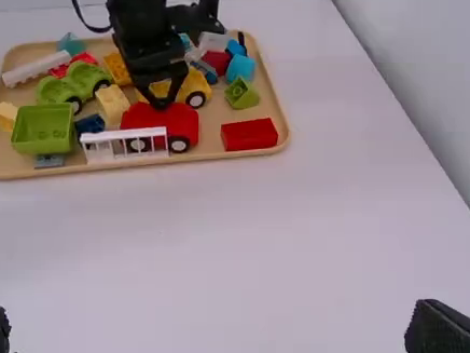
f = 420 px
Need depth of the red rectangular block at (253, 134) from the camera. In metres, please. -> 0.512 m
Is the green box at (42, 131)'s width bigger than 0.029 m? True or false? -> true
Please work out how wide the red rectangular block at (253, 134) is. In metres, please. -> 0.036 m
